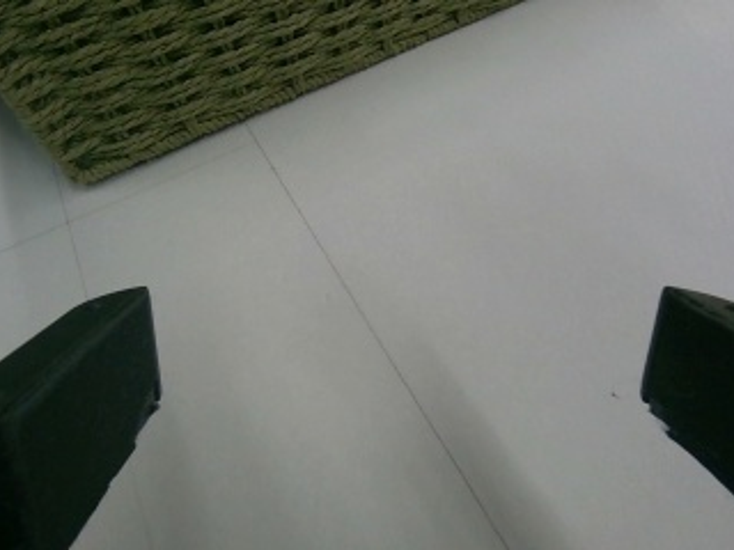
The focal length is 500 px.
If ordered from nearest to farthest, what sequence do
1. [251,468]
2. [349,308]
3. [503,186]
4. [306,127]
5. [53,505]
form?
[53,505] → [251,468] → [349,308] → [503,186] → [306,127]

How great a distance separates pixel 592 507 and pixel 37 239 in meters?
0.235

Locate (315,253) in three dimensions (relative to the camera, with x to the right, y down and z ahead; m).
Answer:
(-0.021, -0.009, 0.199)

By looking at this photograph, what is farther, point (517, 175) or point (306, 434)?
point (517, 175)

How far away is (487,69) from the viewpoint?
0.823 ft

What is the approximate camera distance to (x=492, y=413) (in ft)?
0.524

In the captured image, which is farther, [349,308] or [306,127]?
[306,127]

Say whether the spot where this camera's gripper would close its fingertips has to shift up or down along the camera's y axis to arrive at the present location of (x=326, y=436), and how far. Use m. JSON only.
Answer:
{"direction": "down", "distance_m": 0.045}

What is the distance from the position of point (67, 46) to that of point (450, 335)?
0.178 metres

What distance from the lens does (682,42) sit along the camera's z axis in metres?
0.252

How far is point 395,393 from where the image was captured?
166 mm

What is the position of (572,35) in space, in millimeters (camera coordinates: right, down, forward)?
(106, -125, 260)

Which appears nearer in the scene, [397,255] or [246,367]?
[246,367]

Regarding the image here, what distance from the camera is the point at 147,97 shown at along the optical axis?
0.210 meters

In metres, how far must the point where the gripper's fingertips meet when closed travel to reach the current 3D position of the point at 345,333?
0.069

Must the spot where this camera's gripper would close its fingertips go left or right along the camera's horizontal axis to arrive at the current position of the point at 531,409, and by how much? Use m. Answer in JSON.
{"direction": "right", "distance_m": 0.047}

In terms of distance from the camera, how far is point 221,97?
0.226 metres

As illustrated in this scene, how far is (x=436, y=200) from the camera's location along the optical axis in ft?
0.685

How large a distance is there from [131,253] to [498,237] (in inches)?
5.91

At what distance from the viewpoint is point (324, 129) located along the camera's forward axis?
23.6 centimetres

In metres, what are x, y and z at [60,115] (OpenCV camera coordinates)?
(-0.125, -0.065, 0.198)

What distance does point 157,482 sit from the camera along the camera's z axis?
0.512 feet

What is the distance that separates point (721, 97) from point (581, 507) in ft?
0.648

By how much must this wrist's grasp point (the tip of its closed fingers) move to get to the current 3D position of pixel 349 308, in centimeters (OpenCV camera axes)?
(-1.2, 0.6, 7.1)

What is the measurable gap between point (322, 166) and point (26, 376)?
0.577 ft

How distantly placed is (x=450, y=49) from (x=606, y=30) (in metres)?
0.081

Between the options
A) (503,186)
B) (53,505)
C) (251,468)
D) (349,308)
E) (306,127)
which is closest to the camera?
(53,505)
